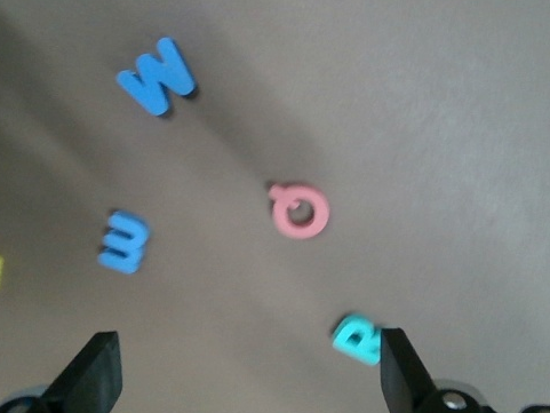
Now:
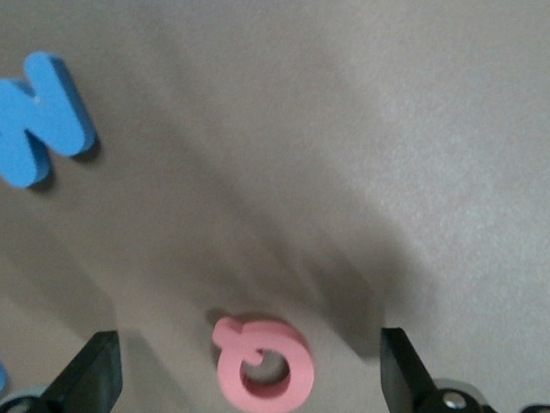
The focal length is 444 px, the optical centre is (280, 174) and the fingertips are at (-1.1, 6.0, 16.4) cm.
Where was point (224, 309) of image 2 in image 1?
[275, 180]
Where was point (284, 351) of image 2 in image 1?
[311, 200]
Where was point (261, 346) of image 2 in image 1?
[298, 197]
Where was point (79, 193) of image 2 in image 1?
[187, 117]
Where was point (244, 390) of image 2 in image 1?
[289, 223]
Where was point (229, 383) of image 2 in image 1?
[279, 220]
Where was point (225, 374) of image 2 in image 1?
[277, 215]
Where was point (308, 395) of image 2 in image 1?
[326, 222]
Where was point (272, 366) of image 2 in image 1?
[304, 210]
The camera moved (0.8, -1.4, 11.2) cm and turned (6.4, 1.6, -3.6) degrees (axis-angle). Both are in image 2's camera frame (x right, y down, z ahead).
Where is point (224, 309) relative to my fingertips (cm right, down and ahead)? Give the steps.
Same point in image 1: (275, 180)
Lens distortion: small
Corrected for the turn = (275, 180) rotated by (-6.4, -1.6, 3.6) degrees = (261, 229)
Parallax in y = 229 − 309 = -80 px
Pixels from centre = 229 − 174 = 55 px
Depth = (focal length × move down − pixels from centre × move ahead) ÷ parallax = (444 × (-1.4) − 55 × 11.2) ÷ (-80) = (-621.6 − 616) ÷ (-80) = -1237.6 ÷ (-80) = 15.5 cm
Right of the camera = (x − centre x) × depth ÷ focal length = (224 − 280) × 15.5 ÷ 444 = -2.0 cm
Down from the camera = (y − centre y) × depth ÷ focal length = (309 − 174) × 15.5 ÷ 444 = 4.7 cm
Offset = (right, down, depth) − fingertips = (-2.0, 4.7, 15.5) − (-1.1, 6.0, 16.4) = (-0.9, -1.3, -0.9) cm
Between the fingers? maybe
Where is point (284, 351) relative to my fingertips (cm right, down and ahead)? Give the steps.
Same point in image 1: (311, 200)
Lens distortion: small
Corrected for the turn = (311, 200) rotated by (-6.4, -1.6, 3.6) degrees = (296, 252)
Parallax in y = 252 − 351 = -99 px
Pixels from centre = 252 − 174 = 78 px
Depth = (focal length × move down − pixels from centre × move ahead) ÷ parallax = (444 × (-1.4) − 78 × 11.2) ÷ (-99) = (-621.6 − 873.6) ÷ (-99) = -1495.2 ÷ (-99) = 15.1 cm
Right of the camera = (x − centre x) × depth ÷ focal length = (284 − 280) × 15.1 ÷ 444 = 0.1 cm
Down from the camera = (y − centre y) × depth ÷ focal length = (351 − 174) × 15.1 ÷ 444 = 6.0 cm
Offset = (right, down, depth) − fingertips = (0.1, 6.0, 15.1) − (-1.1, 6.0, 16.4) = (1.2, 0.0, -1.3) cm
Between the fingers? yes
